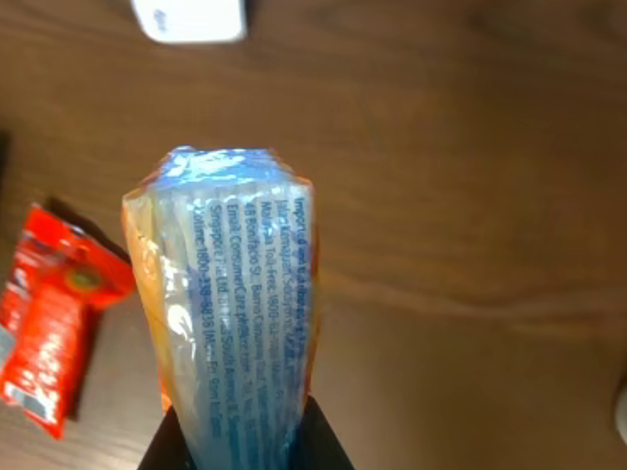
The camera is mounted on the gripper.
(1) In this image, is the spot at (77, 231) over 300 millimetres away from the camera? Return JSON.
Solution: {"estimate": true}
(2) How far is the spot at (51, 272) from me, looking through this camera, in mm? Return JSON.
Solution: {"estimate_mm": 425}
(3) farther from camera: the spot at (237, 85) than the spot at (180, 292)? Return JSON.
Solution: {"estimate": true}
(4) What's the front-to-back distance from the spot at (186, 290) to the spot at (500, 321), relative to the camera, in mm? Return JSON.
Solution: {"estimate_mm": 393}
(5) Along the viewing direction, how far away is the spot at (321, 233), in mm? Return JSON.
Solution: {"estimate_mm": 469}
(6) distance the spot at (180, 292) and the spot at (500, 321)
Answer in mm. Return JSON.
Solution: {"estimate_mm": 430}
